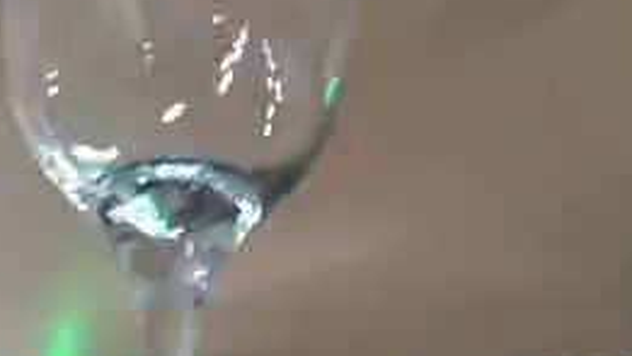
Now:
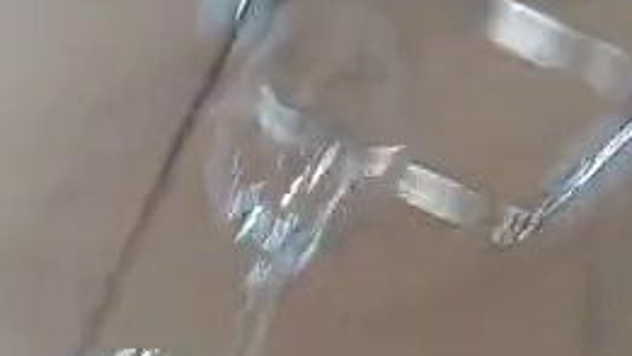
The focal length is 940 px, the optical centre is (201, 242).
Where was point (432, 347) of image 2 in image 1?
[422, 107]
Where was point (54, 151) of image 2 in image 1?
out of view
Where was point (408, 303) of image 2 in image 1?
[388, 60]
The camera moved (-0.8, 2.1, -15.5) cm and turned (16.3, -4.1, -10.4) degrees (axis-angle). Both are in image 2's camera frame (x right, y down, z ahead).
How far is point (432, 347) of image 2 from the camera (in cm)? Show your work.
Same point in image 1: (422, 107)
Lens distortion: small
With the camera's turn undone = (422, 107) rotated by (-16.3, 4.1, 10.4) degrees = (493, 425)
Disparity in y = 425 - 347 = 78 px
Pixels from centre = 425 - 242 = 183 px
Depth = (focal length * move down - pixels from centre * move ahead) / disparity = (940 * 2.1 - 183 * (-15.5)) / 78 = (1974 - (-2836.5)) / 78 = 4810.5 / 78 = 61.7 cm
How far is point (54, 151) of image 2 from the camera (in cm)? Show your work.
Same point in image 1: out of view, so can't triangulate
Estimated depth ≈ 57.4 cm
